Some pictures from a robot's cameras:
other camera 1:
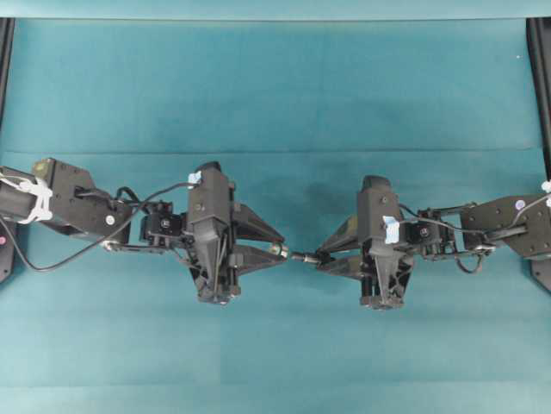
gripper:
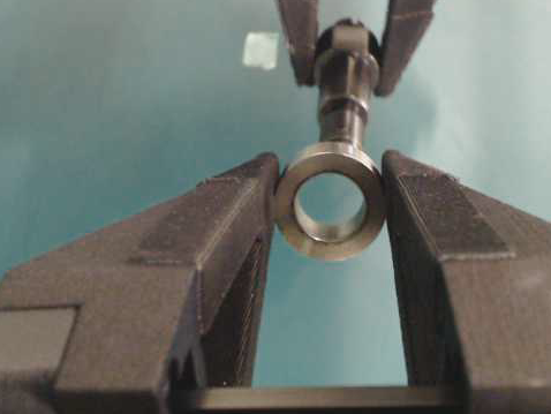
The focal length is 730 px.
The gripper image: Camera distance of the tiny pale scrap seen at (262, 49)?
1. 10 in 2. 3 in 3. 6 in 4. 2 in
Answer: 1. 10 in
